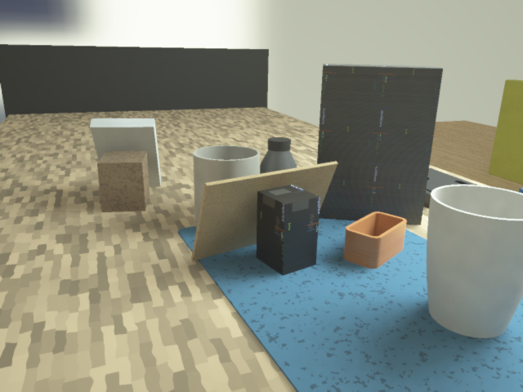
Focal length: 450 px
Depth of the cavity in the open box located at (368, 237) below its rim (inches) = 1.3
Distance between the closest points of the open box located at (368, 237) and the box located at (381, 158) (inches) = 2.3
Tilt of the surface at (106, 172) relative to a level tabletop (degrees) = 90
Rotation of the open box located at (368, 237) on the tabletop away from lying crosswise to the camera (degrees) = 49
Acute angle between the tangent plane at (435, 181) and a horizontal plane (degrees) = 0
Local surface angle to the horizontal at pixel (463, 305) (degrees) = 81
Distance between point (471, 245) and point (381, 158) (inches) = 10.2
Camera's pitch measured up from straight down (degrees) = 72
